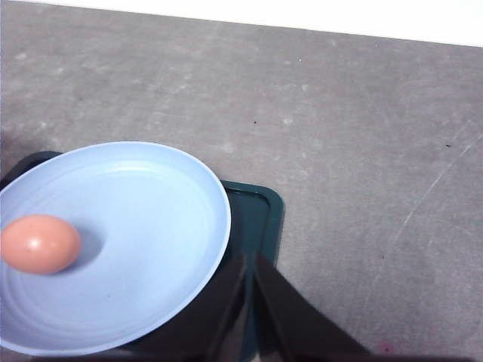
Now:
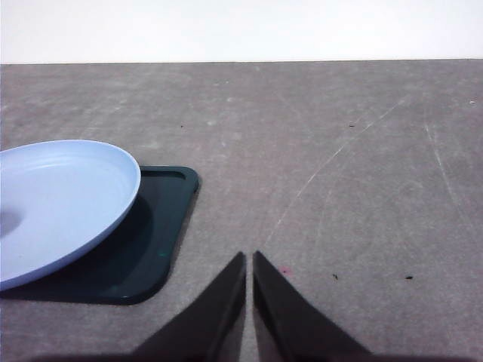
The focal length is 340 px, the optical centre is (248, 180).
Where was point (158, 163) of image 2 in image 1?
[234, 174]
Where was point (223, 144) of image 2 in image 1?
[304, 155]
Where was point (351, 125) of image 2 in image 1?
[447, 144]
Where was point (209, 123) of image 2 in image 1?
[285, 121]
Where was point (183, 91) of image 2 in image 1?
[252, 69]
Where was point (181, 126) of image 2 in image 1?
[255, 122]
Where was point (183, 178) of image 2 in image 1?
[267, 203]
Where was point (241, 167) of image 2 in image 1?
[327, 191]
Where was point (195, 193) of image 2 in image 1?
[280, 224]
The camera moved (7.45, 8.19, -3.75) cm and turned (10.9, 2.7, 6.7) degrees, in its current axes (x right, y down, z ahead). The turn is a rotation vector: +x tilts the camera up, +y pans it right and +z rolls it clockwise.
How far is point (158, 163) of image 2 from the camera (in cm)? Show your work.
Match in image 1: (234, 174)
Lens distortion: small
With the camera's turn undone = (234, 174) rotated by (-10.9, -2.7, -6.7) degrees = (221, 242)
Disparity in y = 242 - 163 = 79 px
Pixels from centre = 242 - 180 = 62 px
Depth = (focal length * move down - pixels from centre * move ahead) / disparity = (340 * 8.19 - 62 * (-3.75)) / 79 = (2784.6 - (-232.5)) / 79 = 3017.1 / 79 = 38.2 cm
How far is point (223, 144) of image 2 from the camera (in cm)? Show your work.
Match in image 1: (304, 155)
Lens distortion: small
With the camera's turn undone = (304, 155) rotated by (-10.9, -2.7, -6.7) degrees = (288, 214)
Disparity in y = 214 - 144 = 70 px
Pixels from centre = 214 - 180 = 34 px
Depth = (focal length * move down - pixels from centre * move ahead) / disparity = (340 * 8.19 - 34 * (-3.75)) / 70 = (2784.6 - (-127.5)) / 70 = 2912.1 / 70 = 41.6 cm
